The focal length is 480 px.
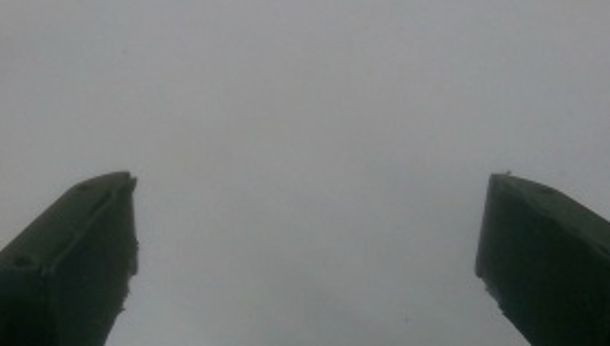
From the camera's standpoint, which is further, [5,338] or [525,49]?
[525,49]

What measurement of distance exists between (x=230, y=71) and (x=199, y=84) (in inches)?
0.75

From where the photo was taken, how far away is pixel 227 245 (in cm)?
19.8

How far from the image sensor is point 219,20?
291mm

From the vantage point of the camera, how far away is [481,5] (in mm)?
298

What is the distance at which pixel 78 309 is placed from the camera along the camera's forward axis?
6.7 centimetres

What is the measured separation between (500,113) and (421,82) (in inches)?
1.64

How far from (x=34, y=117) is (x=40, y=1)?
0.114 m

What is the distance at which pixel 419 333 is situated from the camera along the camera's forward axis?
0.583 ft

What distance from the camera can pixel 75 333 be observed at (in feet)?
0.217

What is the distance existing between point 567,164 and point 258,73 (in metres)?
0.156

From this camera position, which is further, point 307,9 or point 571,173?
point 307,9

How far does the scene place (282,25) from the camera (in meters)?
0.288

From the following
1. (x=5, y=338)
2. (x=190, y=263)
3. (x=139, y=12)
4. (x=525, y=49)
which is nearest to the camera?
(x=5, y=338)

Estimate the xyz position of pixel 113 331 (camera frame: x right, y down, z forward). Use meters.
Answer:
(-0.072, 0.060, 0.175)

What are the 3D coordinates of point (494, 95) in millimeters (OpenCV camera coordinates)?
(95, -39, 251)

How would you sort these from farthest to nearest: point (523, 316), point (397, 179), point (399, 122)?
point (399, 122)
point (397, 179)
point (523, 316)

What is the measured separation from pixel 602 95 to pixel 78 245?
26.3cm

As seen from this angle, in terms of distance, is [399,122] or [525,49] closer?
[399,122]

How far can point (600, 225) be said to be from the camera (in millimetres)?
80

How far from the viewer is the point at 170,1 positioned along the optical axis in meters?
0.305

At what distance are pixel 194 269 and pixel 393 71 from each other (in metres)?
0.149

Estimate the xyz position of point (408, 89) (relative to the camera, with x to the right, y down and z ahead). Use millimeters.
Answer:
(53, -44, 254)
